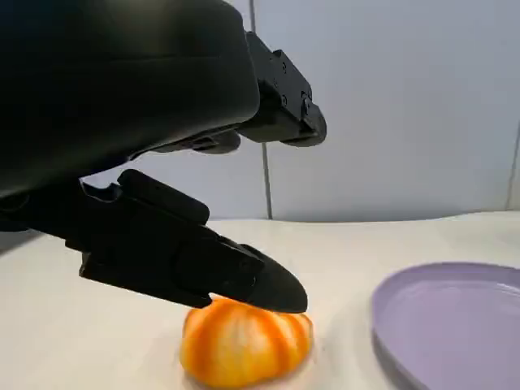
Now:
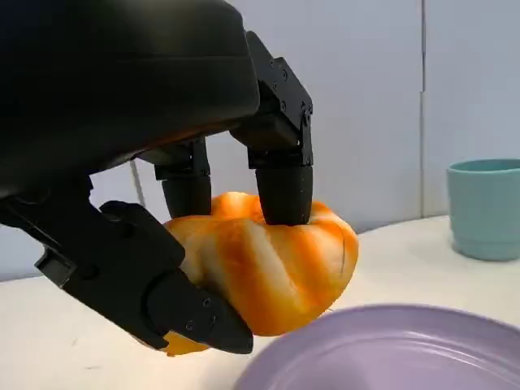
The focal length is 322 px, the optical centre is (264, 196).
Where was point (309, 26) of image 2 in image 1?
[419, 38]
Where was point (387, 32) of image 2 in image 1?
[489, 46]
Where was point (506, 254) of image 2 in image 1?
out of view
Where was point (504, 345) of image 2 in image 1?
out of view
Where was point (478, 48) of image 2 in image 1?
out of view
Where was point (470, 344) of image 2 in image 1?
out of view
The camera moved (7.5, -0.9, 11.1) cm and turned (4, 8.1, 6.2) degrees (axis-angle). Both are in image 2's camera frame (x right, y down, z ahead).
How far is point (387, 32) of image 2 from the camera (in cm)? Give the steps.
In image 1: (489, 46)
Lens distortion: small
Without the rotation = (489, 46) rotated by (-4, -8.1, -6.2) degrees = (408, 64)
Disparity in y = 64 - 32 = 32 px
Pixels from centre = 64 - 196 = -132 px
Depth = (focal length × move down - pixels from centre × move ahead) / disparity = (322 × (-0.9) - (-132) × 11.1) / 32 = (-289.8 - (-1465.2)) / 32 = 1175.4 / 32 = 36.7 cm
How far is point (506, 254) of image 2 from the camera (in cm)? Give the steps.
In image 1: out of view, so can't triangulate
Estimated depth ≈ 29.7 cm
